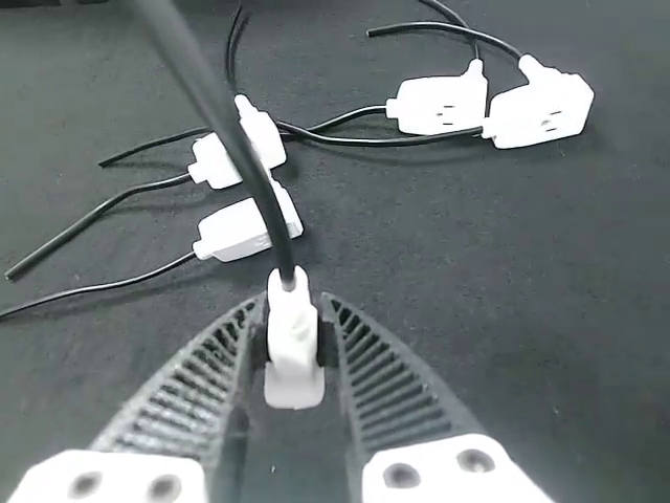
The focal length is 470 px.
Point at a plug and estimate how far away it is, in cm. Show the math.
Position in the image: (290, 362)
Edge pixels: (267, 337), (317, 337)
Size in pixels = 317 - 267 = 50 px
Physical size ≈ 1.3 cm
Distance = focal length × physical size / size in pixels = 470 × 1.3 / 50 = 12.2 cm
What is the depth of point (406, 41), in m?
0.338
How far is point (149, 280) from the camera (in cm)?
26.4
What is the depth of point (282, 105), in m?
0.325
